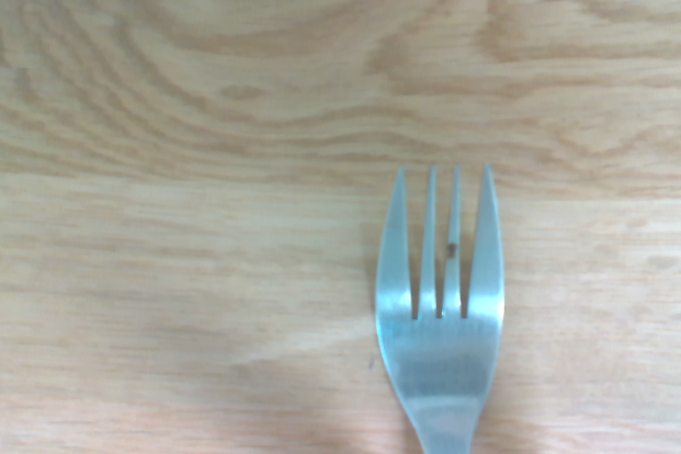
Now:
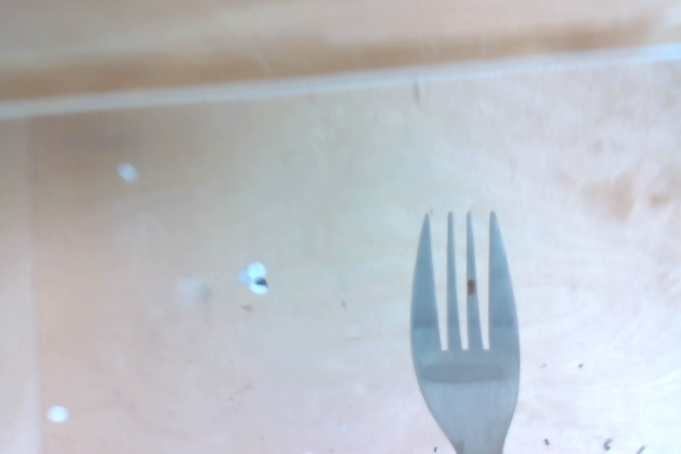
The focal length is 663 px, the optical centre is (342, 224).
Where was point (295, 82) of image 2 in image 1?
out of view
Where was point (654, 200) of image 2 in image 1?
out of view
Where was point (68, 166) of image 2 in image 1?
out of view
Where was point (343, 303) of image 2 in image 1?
out of view
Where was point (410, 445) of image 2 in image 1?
out of view
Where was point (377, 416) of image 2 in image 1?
out of view
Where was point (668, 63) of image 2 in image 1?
out of view
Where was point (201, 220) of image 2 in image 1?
out of view
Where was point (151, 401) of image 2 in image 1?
out of view
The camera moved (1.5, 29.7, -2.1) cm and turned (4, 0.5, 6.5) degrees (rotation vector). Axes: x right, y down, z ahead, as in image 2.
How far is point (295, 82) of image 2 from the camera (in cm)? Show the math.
Same point in image 1: out of view, so can't triangulate
Depth by eye ~ 34.2 cm
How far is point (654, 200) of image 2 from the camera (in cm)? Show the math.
Same point in image 1: out of view, so can't triangulate
Depth by eye ~ 34.7 cm
